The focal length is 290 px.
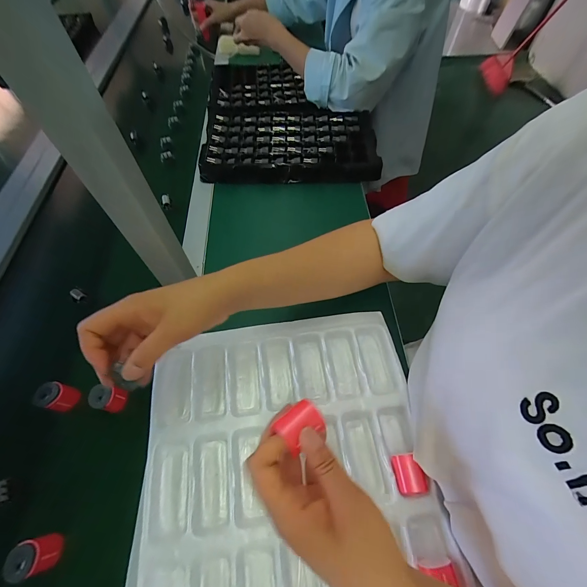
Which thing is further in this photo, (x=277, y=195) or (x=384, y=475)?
(x=277, y=195)

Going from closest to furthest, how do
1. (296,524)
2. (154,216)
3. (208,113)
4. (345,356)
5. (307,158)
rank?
(296,524) → (154,216) → (345,356) → (307,158) → (208,113)

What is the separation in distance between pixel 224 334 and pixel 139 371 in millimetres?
150

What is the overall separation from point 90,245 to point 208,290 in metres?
0.28

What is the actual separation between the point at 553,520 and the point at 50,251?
583mm

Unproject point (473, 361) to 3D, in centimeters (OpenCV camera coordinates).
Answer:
(14.3, 5.4, 23.2)

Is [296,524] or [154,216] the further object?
[154,216]

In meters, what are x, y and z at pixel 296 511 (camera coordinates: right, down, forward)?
(0.002, 0.150, 0.201)

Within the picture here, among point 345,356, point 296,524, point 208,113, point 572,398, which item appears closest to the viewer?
point 572,398

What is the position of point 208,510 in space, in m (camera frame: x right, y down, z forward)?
(-0.091, 0.231, 0.311)

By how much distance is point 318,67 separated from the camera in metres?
0.61

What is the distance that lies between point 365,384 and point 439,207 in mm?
223

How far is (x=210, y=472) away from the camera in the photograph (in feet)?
1.09

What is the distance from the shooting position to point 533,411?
182 millimetres

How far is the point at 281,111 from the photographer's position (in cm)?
66.8

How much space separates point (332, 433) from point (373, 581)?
17.8 cm

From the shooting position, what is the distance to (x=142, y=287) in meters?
0.49

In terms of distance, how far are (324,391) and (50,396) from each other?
33.9cm

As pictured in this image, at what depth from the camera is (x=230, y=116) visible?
2.196 feet

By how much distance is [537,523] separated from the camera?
170 mm

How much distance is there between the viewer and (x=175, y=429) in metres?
0.35

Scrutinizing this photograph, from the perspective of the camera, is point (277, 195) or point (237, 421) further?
point (277, 195)

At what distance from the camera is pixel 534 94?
200.4 centimetres
